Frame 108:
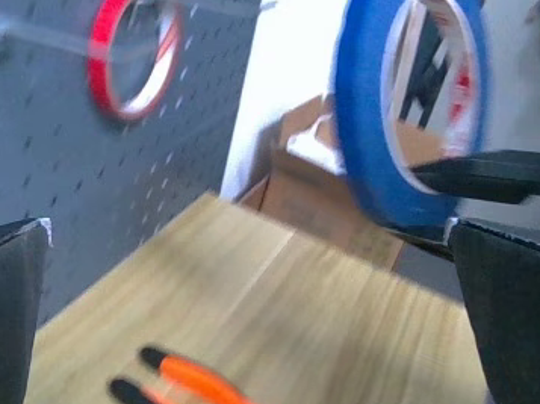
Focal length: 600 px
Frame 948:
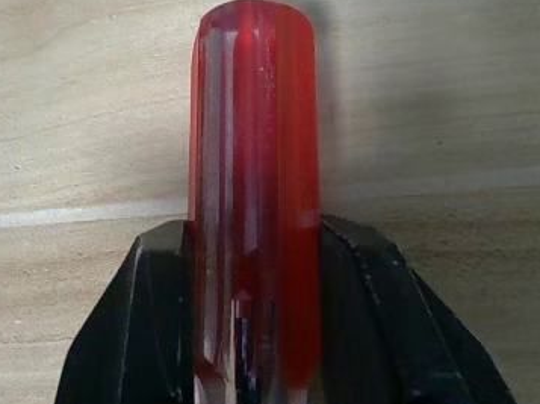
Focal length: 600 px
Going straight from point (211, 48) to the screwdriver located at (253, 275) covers 42 millimetres.
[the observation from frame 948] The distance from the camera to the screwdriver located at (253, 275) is 94 millimetres.
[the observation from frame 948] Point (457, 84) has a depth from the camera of 119 millimetres.
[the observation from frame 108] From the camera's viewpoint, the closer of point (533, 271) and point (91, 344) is point (533, 271).
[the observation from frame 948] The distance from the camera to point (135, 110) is 130 millimetres.
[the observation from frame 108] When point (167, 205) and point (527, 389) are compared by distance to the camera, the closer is point (527, 389).
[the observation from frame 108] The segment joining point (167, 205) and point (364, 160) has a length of 308 millimetres.
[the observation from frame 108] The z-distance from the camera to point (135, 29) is 344 millimetres.
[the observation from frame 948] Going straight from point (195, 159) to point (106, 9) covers 54 millimetres.
